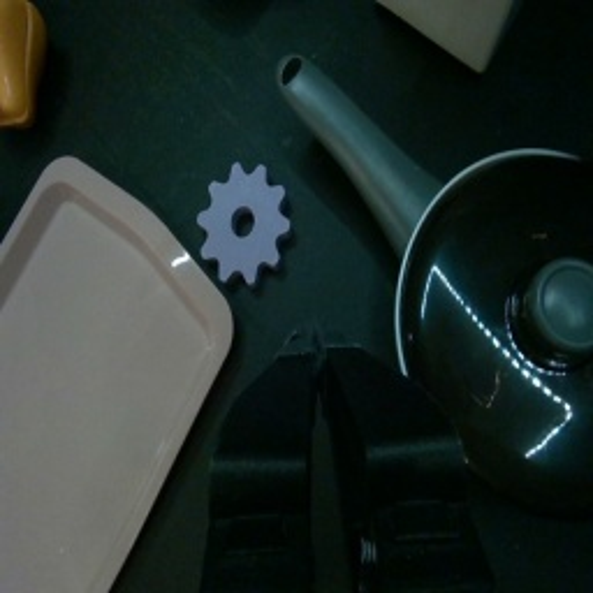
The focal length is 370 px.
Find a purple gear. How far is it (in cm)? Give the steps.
Location: (251, 198)
Opposite edges: (197, 219), (287, 227)
Apparent size = √((287 − 197)² + (227 − 219)²) = 90 px
Real size ≈ 5.3 cm
Depth = focal length × real size ÷ apparent size = 370 × 5.3 ÷ 90 = 21.8 cm
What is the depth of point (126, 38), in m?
0.244
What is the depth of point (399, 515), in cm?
7.0
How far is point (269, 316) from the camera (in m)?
0.202
